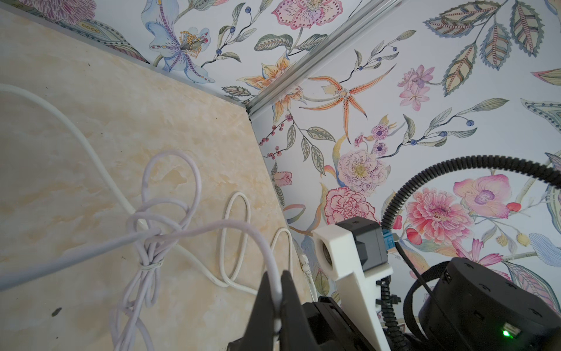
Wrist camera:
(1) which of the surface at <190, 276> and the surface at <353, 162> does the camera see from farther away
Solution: the surface at <353, 162>
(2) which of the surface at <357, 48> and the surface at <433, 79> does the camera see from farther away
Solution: the surface at <357, 48>
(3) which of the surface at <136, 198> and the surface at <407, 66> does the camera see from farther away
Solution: the surface at <407, 66>
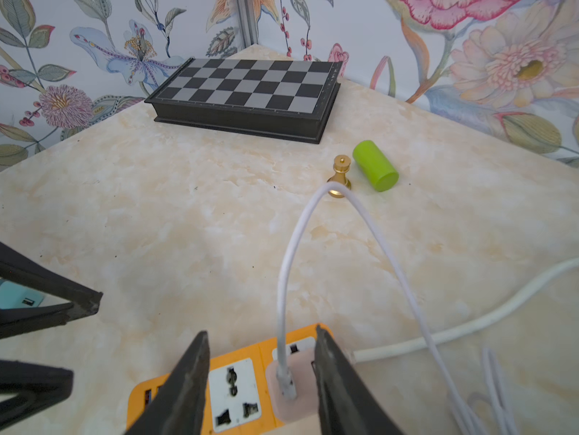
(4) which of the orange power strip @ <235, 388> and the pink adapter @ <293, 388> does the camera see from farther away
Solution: the orange power strip
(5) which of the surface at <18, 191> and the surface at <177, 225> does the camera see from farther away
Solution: the surface at <18, 191>
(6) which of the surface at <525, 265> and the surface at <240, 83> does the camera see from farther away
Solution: the surface at <240, 83>
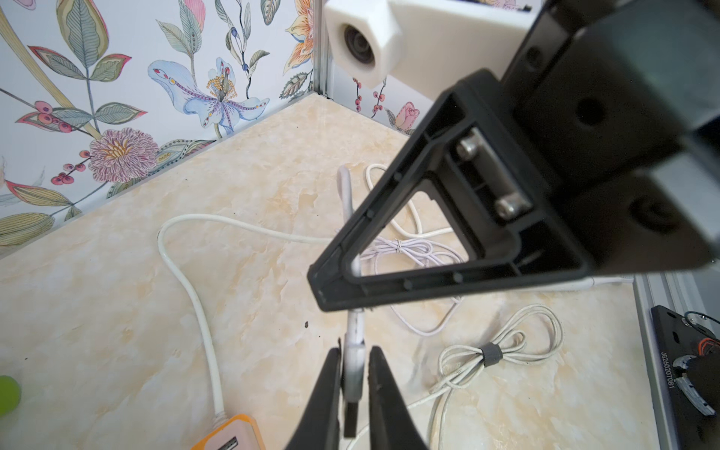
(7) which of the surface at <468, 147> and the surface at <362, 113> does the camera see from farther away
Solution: the surface at <362, 113>
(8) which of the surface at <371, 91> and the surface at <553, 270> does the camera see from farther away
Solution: the surface at <371, 91>
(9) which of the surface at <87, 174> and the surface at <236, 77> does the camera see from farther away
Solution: the surface at <236, 77>
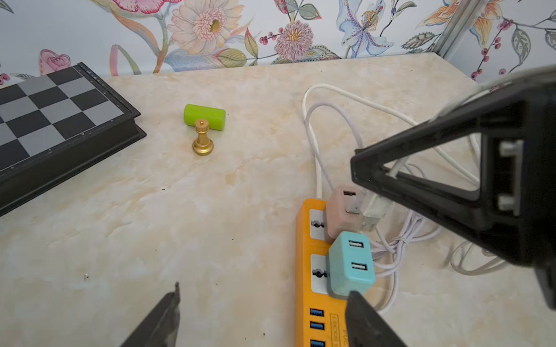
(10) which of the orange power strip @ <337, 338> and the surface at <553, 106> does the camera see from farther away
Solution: the orange power strip @ <337, 338>
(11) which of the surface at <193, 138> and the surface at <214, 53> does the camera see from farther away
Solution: the surface at <214, 53>
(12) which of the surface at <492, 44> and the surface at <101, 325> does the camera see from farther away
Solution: the surface at <492, 44>
